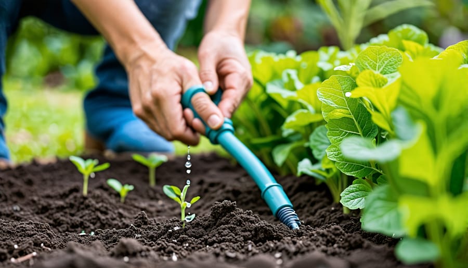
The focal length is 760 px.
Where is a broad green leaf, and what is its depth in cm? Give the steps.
Pixel: (346, 122)
Opposite edges: (335, 75), (358, 177)
Apparent size = √((358 - 335)² + (177 - 75)²) = 105 px
Physical size ≈ 12.5 cm
Distance from the camera = focal length · physical size / apparent size = 760 · 12.5 / 105 = 90.5 cm
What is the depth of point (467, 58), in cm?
94.0
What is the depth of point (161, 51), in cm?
124.1
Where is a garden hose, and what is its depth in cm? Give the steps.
Pixel: (247, 162)
Opposite edges: (189, 88), (298, 227)
Apparent size = √((298 - 189)² + (227 - 88)²) = 177 px
Physical size ≈ 25.0 cm
Distance from the camera = focal length · physical size / apparent size = 760 · 25.0 / 177 = 107.3 cm
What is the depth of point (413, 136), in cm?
74.2
